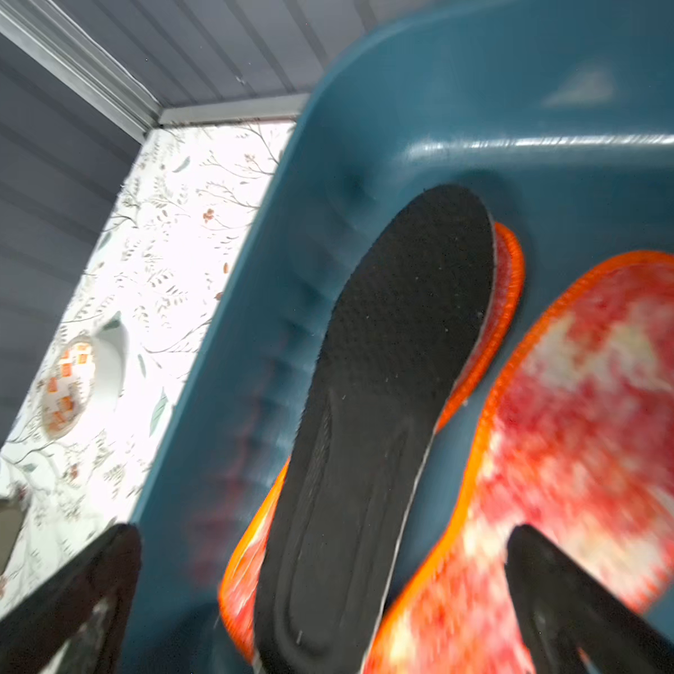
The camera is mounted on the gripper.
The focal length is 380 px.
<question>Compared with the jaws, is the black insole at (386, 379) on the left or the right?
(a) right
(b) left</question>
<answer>(a) right</answer>
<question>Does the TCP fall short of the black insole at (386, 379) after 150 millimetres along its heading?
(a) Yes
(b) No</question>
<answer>(b) No</answer>
